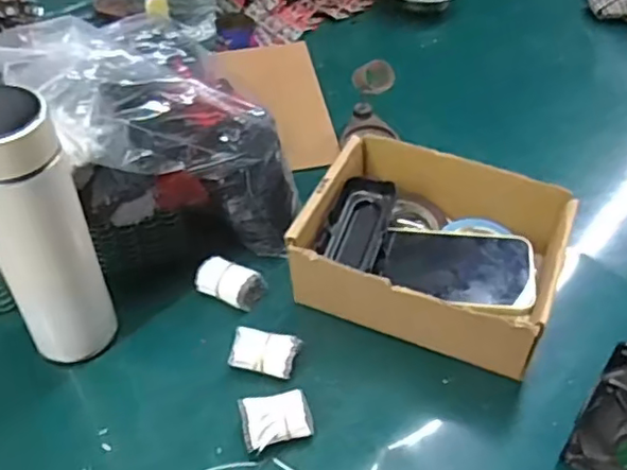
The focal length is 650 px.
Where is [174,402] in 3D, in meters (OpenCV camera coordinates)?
(-0.111, 0.135, 0.533)

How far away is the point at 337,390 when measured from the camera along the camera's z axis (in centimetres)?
53.3

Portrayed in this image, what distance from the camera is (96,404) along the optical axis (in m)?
0.535

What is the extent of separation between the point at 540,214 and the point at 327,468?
304mm

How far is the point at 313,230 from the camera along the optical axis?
1.842 feet

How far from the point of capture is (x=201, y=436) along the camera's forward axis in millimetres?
510

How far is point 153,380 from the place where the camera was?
0.548 meters

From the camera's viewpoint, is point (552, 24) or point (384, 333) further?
point (552, 24)

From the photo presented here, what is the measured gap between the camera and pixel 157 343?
0.574m

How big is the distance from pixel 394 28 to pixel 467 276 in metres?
0.563

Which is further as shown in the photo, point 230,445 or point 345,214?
point 345,214

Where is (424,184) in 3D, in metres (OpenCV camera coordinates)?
(0.113, -0.052, 0.649)

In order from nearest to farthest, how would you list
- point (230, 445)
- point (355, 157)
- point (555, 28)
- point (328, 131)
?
point (230, 445), point (355, 157), point (328, 131), point (555, 28)

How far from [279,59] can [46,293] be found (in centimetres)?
49.2

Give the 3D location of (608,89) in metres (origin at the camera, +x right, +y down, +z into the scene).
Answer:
(0.437, -0.216, 0.923)

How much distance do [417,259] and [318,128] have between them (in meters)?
0.263

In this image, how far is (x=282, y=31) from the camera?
931 millimetres

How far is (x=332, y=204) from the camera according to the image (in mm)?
588

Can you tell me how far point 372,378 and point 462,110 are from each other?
0.432 m

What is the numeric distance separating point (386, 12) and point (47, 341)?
73.6 centimetres

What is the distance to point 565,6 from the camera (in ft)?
3.693

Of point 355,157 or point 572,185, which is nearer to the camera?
point 355,157

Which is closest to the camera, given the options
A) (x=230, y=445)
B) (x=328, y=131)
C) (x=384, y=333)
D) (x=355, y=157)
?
(x=230, y=445)
